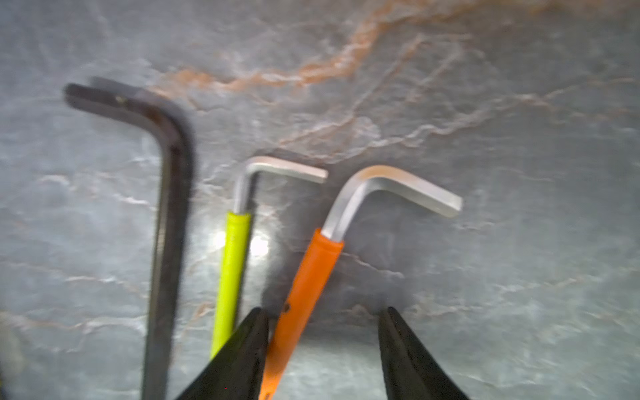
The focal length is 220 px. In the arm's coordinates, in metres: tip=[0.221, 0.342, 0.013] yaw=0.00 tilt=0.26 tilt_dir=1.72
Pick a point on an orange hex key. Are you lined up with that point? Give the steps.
Orange hex key: at (312, 277)
Spot straight below the gripper: (321, 321)
Error right in the image ~ -0.003 m
Error up in the image ~ 0.025 m
Image right, in the arm's axes = (cos(yaw), sin(yaw)) = (cos(0.00), sin(0.00)) = (1.000, 0.000)
Image up, in the arm's axes = (-sin(yaw), cos(yaw)) = (0.000, 1.000)
Move = error right * image right + error up * image up = -0.003 * (1.000, 0.000) + 0.025 * (0.000, 1.000) = (-0.003, 0.025) m
New position = tip + move = (0.221, 0.342) + (-0.003, 0.025) = (0.218, 0.367) m
Length of the move = sqrt((-0.003)**2 + 0.025**2) = 0.025 m
Lined up (within 0.02 m)? 0.025 >= 0.02, so no
